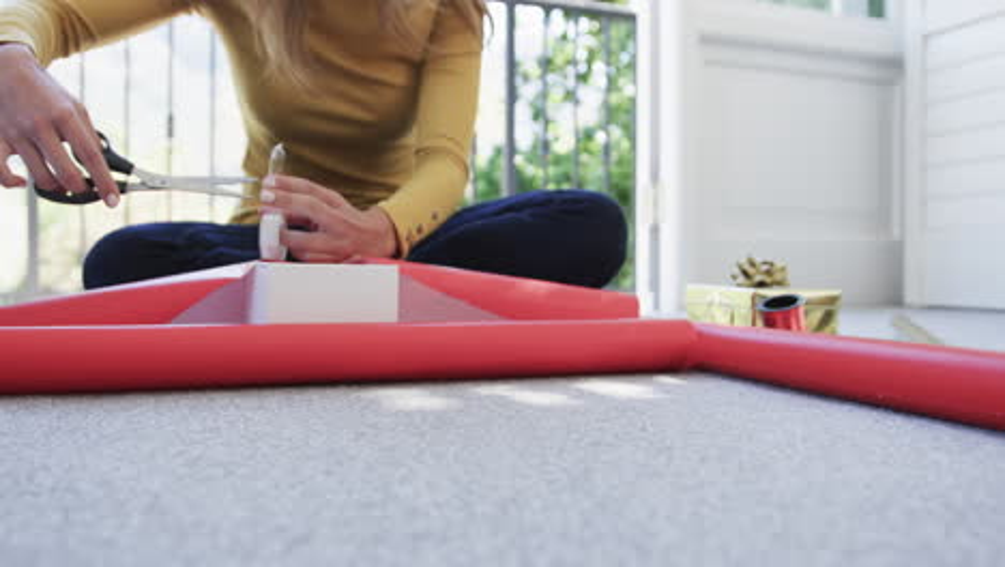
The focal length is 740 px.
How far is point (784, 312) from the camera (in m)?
1.181
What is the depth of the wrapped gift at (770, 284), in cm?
149.2
